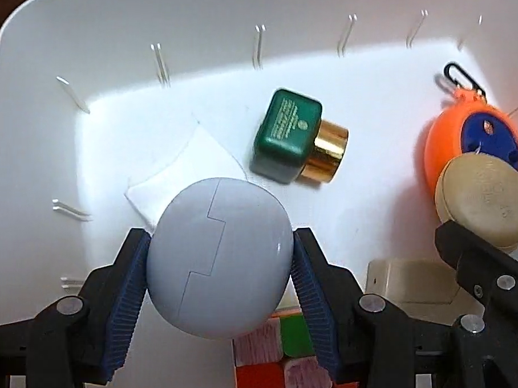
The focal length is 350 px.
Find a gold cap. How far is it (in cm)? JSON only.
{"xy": [328, 151], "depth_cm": 16.0}
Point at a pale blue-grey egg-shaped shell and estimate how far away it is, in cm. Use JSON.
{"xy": [217, 269], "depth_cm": 9.8}
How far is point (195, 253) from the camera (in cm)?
10.0
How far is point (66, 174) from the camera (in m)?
0.172
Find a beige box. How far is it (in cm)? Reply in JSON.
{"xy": [411, 280], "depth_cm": 14.2}
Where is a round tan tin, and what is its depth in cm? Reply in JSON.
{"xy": [485, 203], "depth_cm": 11.3}
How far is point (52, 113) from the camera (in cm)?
16.7
